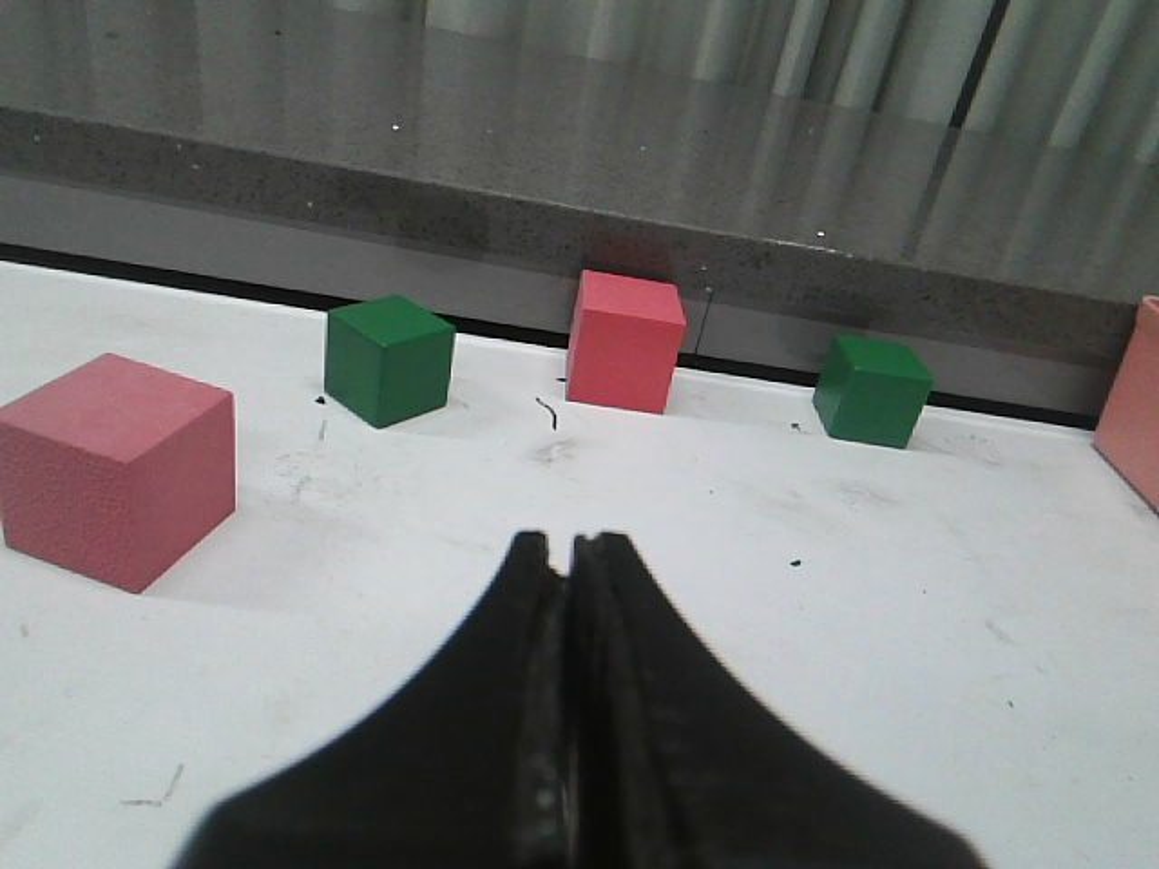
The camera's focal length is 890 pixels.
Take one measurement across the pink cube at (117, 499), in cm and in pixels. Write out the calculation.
Real span: about 9.1 cm
Opposite edges: (117, 355), (117, 585)
Span in the image = 585 - 355 = 230 px
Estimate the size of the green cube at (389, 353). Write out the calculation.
Real span: about 7.0 cm
Opposite edges: (386, 425), (392, 298)
Span in the image = sqrt((392 - 386)^2 + (425 - 298)^2) = 127 px
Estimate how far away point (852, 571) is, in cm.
42.5
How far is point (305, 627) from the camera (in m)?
0.333
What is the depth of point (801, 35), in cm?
108.5
